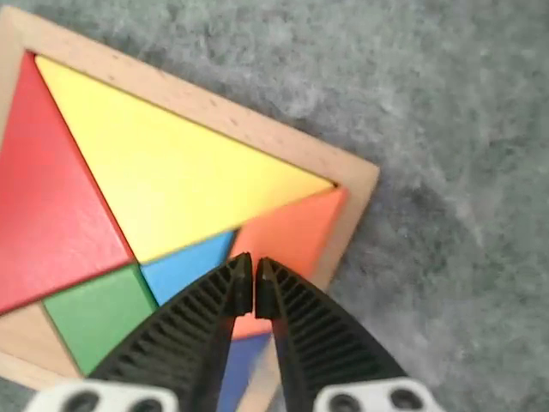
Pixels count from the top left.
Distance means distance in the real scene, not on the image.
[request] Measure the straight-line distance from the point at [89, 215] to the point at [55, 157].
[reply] 21 millimetres.
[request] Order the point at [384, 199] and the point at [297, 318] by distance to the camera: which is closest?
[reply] The point at [297, 318].
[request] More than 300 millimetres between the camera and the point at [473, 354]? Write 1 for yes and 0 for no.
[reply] 0
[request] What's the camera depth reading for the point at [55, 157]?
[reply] 126 millimetres.
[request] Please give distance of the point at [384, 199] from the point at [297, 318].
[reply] 54 millimetres.
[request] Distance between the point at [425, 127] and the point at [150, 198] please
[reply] 92 millimetres.
